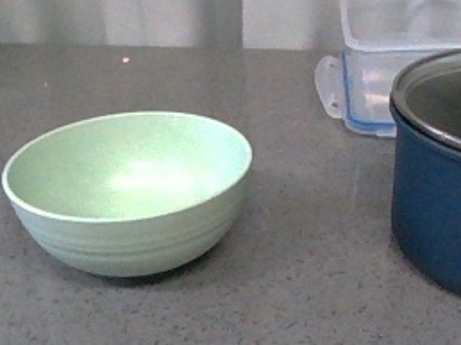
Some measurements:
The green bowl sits 44.7cm from the camera.
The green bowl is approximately 12.1cm in width.
